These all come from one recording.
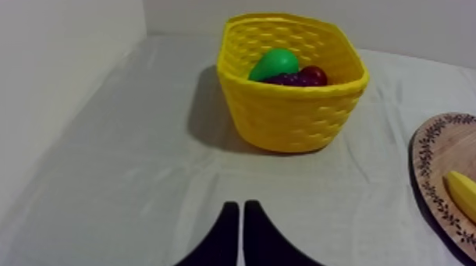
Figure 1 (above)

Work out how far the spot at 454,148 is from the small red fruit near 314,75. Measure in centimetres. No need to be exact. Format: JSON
{"result_cm": 25}
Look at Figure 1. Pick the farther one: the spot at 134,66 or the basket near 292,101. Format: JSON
{"result": "spot at 134,66"}
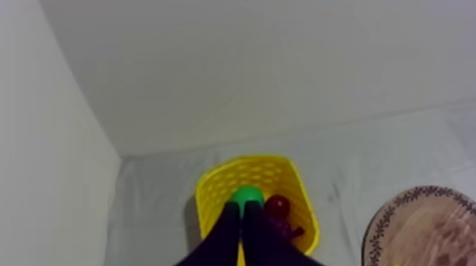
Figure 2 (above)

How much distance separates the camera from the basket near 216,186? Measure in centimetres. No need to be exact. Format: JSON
{"result_cm": 58}
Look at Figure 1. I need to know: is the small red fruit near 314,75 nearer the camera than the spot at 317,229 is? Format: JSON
{"result": false}
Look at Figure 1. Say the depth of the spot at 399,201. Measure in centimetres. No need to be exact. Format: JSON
{"result_cm": 33}
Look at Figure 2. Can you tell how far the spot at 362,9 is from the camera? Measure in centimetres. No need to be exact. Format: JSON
{"result_cm": 56}
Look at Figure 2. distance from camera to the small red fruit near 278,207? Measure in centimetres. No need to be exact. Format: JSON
{"result_cm": 58}
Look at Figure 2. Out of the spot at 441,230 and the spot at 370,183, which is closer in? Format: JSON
{"result": "spot at 441,230"}
